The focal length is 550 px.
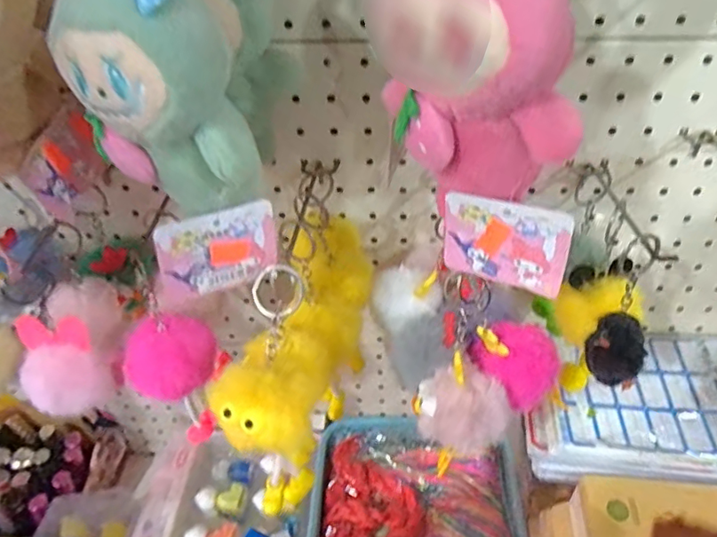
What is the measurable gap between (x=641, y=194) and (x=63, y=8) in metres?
0.386

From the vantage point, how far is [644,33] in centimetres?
34.2

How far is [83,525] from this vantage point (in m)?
0.543

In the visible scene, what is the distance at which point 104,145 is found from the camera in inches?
10.65

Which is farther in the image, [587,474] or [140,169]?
[587,474]

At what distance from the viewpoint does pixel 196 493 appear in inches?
22.31

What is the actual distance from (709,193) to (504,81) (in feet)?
0.927

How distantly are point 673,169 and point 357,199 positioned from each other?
0.237m

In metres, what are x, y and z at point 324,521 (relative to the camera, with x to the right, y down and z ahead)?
(-0.032, 0.246, 0.542)

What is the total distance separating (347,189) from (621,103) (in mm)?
206

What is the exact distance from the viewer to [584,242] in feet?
1.343

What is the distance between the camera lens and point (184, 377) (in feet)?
1.191

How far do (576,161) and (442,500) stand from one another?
363 mm

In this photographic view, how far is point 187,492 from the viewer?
22.32 inches

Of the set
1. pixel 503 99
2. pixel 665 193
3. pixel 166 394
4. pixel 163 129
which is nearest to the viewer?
pixel 503 99

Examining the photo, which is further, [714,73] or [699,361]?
[699,361]

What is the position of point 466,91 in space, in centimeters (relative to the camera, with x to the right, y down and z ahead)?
(4.4, -7.1, 22.1)

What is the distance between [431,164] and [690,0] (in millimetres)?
215

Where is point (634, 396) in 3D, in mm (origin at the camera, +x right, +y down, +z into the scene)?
(231, 107, 453)

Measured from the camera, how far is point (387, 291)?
407 mm

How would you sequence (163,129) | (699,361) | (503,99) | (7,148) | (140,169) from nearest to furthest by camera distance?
1. (503,99)
2. (163,129)
3. (140,169)
4. (7,148)
5. (699,361)

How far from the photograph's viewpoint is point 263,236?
31.6 centimetres

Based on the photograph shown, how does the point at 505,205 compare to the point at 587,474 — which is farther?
the point at 587,474
